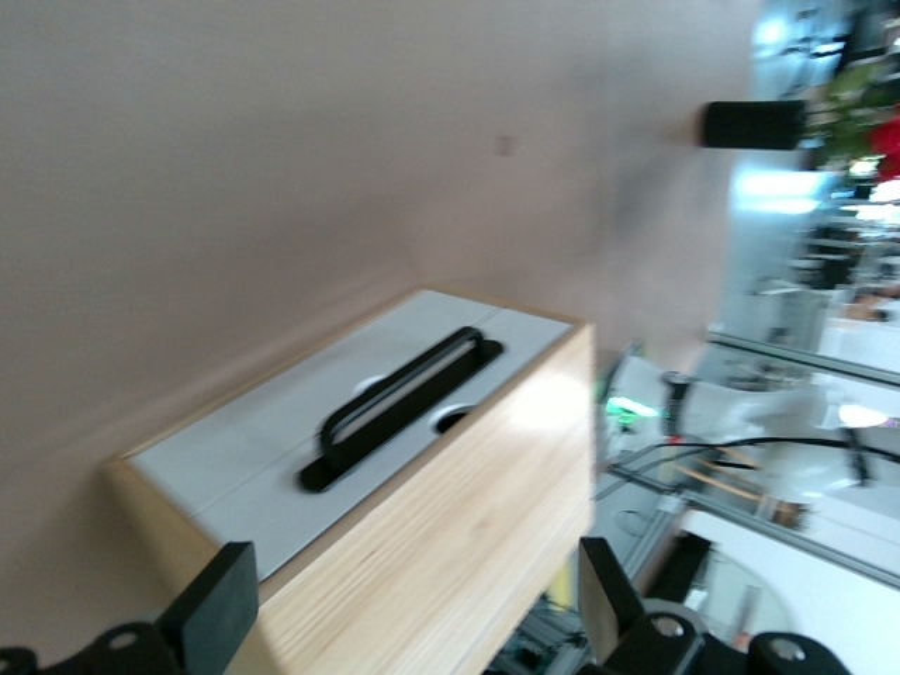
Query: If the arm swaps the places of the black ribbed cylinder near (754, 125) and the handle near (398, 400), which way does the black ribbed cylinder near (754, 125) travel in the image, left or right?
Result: left
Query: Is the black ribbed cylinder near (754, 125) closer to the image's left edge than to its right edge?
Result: no
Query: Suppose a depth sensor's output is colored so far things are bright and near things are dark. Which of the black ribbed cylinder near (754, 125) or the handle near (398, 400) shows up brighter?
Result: the black ribbed cylinder
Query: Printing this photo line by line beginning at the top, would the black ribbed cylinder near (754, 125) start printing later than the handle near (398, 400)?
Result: no
